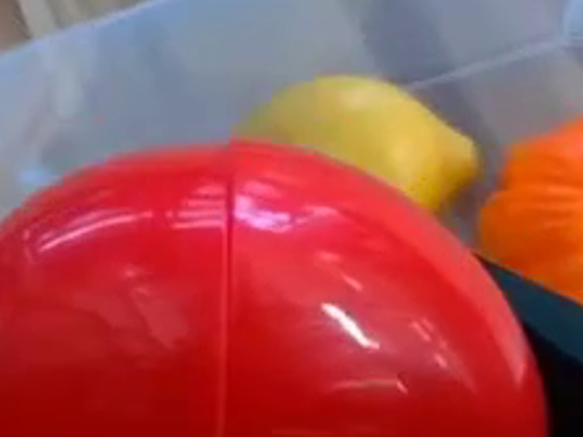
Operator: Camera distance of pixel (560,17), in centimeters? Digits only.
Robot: 22.9
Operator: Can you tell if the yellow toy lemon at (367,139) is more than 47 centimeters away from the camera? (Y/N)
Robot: N
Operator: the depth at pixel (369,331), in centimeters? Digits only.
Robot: 7.2
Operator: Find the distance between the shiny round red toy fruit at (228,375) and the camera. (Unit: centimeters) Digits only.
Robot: 6.9
